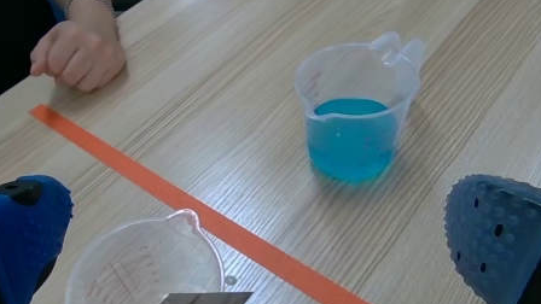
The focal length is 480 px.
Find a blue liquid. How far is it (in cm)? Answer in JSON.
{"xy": [353, 148], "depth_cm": 36.7}
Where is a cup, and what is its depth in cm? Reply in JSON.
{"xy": [355, 88], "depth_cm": 42.3}
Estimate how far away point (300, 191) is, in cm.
41.0
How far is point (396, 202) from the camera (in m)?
0.387
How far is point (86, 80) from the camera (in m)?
0.524
